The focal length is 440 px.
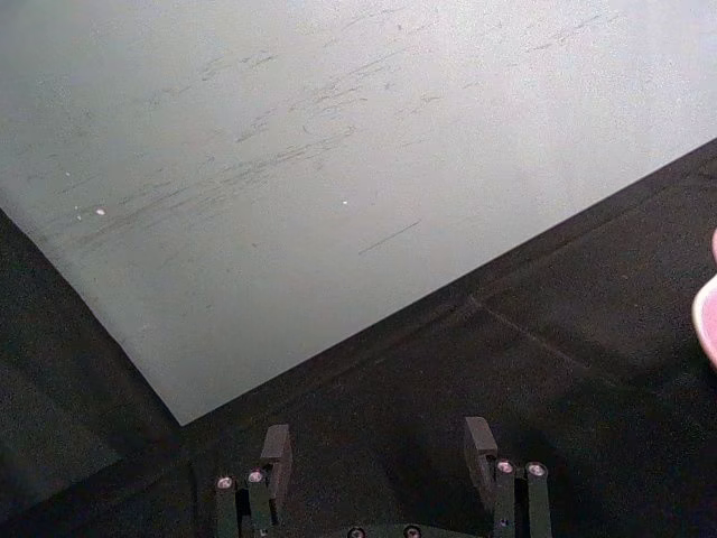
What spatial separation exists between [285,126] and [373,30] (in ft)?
0.633

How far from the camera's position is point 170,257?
64.9 centimetres

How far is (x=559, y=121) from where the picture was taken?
80.8 cm

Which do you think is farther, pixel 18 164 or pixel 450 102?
pixel 450 102

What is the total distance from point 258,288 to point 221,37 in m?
0.365

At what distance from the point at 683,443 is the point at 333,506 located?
214mm

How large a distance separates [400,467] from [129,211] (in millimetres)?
517

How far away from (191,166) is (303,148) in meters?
0.163

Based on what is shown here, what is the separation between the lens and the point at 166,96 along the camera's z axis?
1.919 feet

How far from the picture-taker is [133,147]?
590 mm

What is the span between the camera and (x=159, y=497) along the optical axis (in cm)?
34.4

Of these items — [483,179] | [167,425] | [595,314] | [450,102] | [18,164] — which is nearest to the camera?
[595,314]

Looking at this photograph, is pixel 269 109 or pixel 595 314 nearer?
pixel 595 314

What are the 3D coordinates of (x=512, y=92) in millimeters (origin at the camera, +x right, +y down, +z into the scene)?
(262, -293, 757)

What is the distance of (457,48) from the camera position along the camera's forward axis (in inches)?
27.62

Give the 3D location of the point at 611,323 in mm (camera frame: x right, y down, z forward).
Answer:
(195, 47, 340)

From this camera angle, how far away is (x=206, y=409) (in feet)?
2.421

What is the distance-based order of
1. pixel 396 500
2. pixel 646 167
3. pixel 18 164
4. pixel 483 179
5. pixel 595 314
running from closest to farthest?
pixel 396 500 < pixel 595 314 < pixel 18 164 < pixel 483 179 < pixel 646 167

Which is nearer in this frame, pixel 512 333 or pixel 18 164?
pixel 512 333

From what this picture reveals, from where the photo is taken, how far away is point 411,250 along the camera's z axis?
783mm

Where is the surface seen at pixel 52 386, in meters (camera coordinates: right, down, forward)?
(-0.393, 0.158, 0.558)

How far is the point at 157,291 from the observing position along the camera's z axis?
2.155 feet

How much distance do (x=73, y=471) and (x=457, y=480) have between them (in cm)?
53.3
